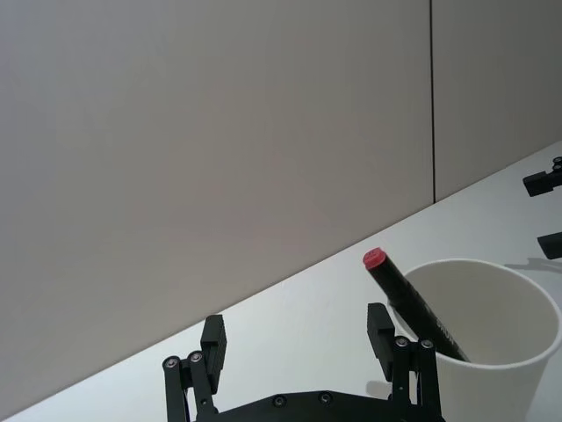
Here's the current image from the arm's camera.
Input: Where along the depth axis is the spot at pixel [359, 229], counting from the camera?
Output: 46.3 cm
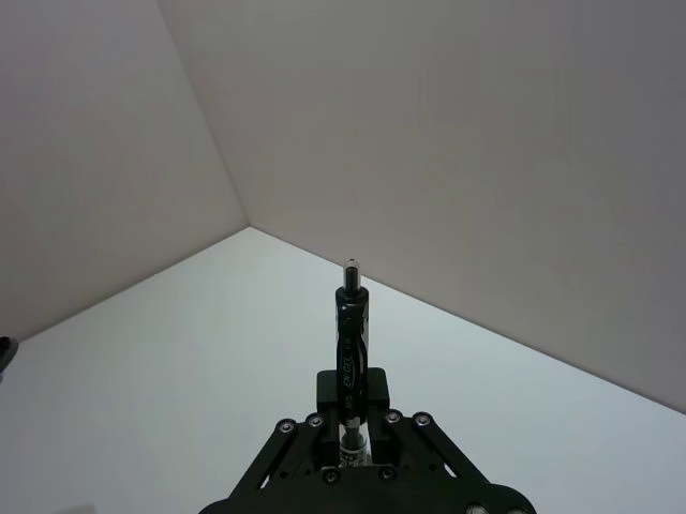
Input: Where along the depth axis is the spot at pixel [136, 220], counting from the camera?
Output: 80.6 cm
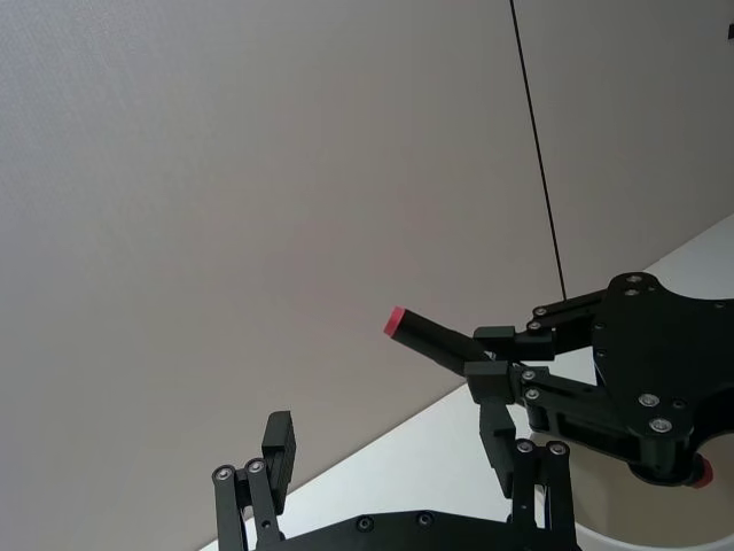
Input: Where along the depth axis is the spot at pixel [182, 436], counting from the camera?
Output: 33.6 cm
